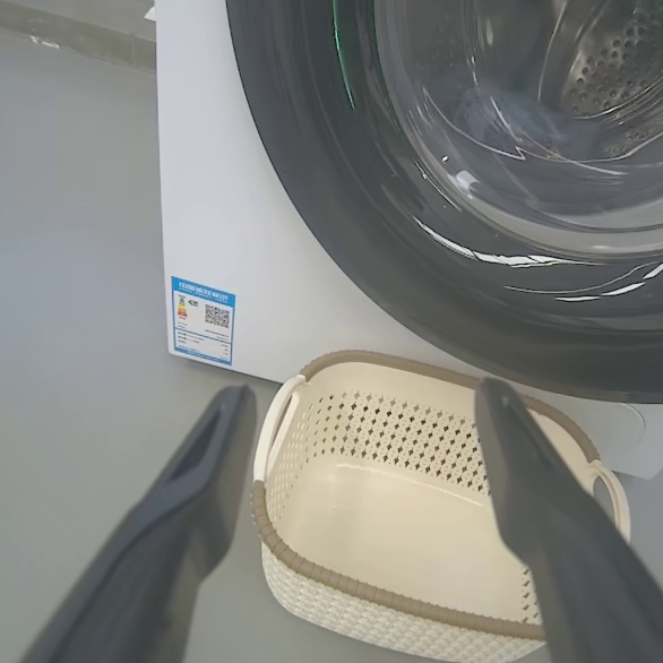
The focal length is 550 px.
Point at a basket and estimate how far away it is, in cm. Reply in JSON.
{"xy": [388, 562], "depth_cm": 51.7}
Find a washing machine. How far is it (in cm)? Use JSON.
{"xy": [620, 155], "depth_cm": 43.0}
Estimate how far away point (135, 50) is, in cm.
108.0
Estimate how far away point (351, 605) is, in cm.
39.1
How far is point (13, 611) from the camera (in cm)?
41.3
